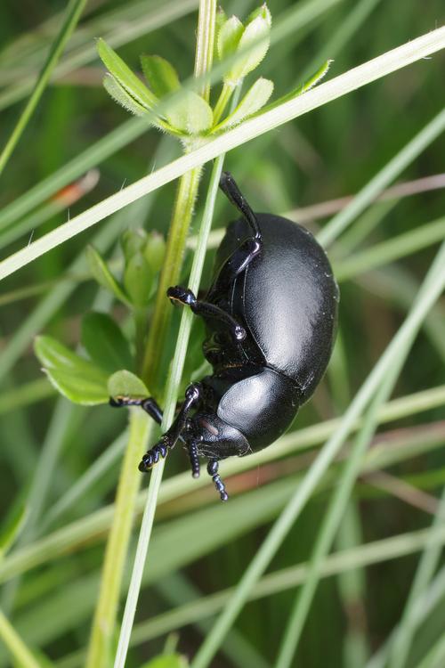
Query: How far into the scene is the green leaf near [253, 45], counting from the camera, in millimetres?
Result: 65 mm
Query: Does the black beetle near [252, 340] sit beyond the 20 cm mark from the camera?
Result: no
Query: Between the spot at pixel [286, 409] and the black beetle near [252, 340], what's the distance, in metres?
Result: 0.005 m
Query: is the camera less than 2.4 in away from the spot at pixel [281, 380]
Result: no
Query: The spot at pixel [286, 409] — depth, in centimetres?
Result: 8.3 cm
